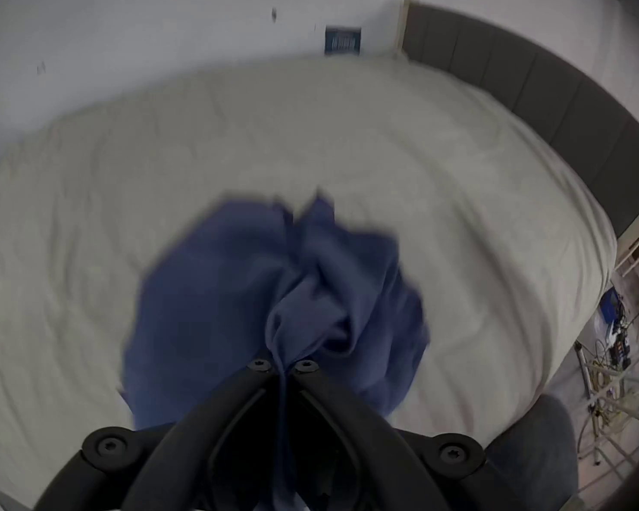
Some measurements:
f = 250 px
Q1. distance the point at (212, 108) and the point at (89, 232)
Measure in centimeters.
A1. approximately 35.0 cm

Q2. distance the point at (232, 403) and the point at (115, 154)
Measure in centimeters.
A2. approximately 48.7 cm

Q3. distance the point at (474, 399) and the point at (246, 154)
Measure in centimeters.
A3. approximately 41.3 cm

